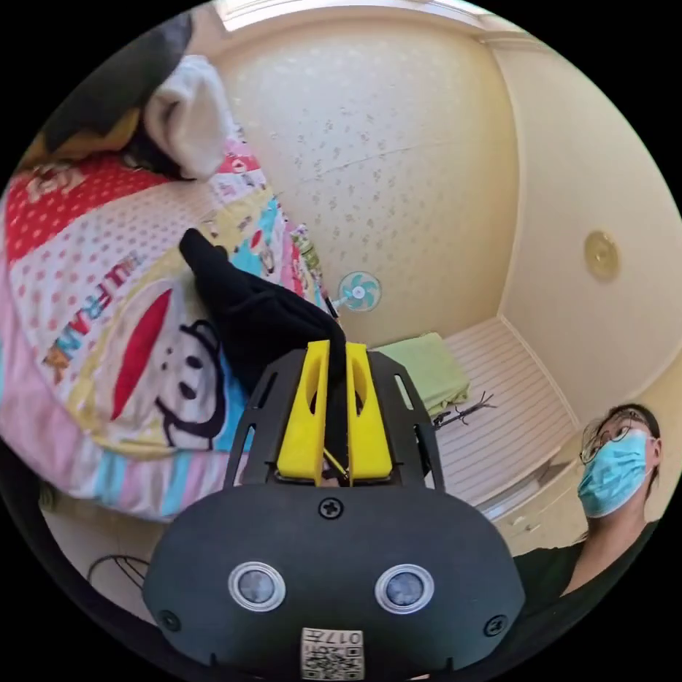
What's the distance to pixel 486,380 from the camera position, in metres? Answer in JSON.
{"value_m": 2.81}

How far is pixel 318,171 from where the picture was taken, in metres? Answer in JSON.
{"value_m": 1.45}

Need to know the nearer one: pixel 401,353 or pixel 374,254. Answer in JSON.
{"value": "pixel 374,254"}

Estimate how far from the lens pixel 454,262 is. (Unit: metres) Answer in JSON.
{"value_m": 2.40}

Distance from camera to pixel 510,447: does it exceed 5 meters? Answer in JSON.
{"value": false}

I want to know how far pixel 481,356 is from the camera. (Unit: metres) Answer in JSON.
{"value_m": 3.08}

How long would a straight line from pixel 454,262 to pixel 481,356 be, in metres? Answer in JSON.
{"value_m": 1.75}

